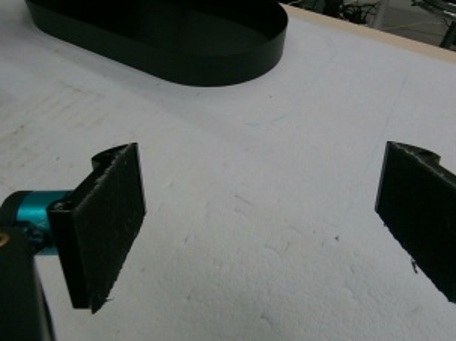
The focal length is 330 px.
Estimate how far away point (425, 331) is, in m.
0.154
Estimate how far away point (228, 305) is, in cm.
15.9
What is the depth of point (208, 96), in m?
0.271
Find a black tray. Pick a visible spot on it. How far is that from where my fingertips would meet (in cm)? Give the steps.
Where the fingertips would meet: pixel (260, 199), depth ≈ 11.2 cm
Black tray: pixel (202, 42), depth ≈ 33.1 cm
Ahead = object depth - fingertip depth = 33.1 - 11.2 = 21.9 cm
Right of the fingertips ≈ -4.1 cm
Down from the fingertips ≈ -14.6 cm
Total distance = sqrt(ahead^2 + right^2 + down^2) = sqrt(21.9^2 + (-4.1)^2 + (-14.6)^2) = 26.6 cm
